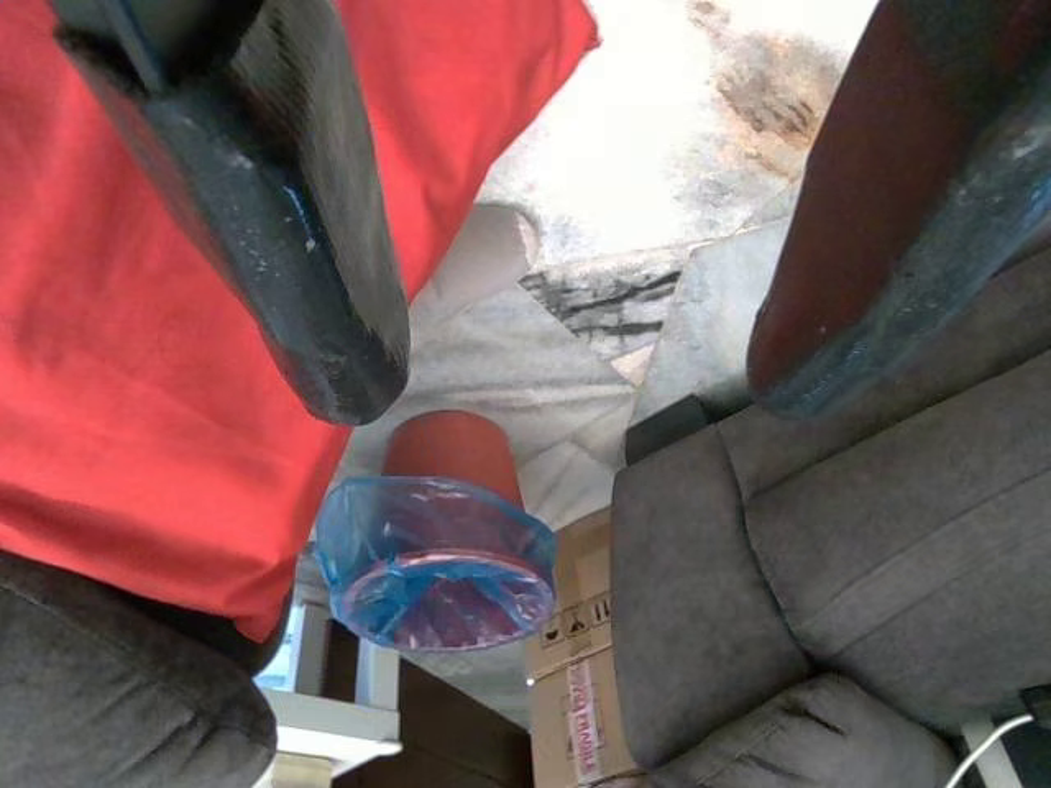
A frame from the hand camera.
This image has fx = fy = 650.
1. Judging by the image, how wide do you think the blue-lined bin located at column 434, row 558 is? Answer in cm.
31.4 cm
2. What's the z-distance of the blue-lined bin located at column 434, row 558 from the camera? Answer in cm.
75.1 cm
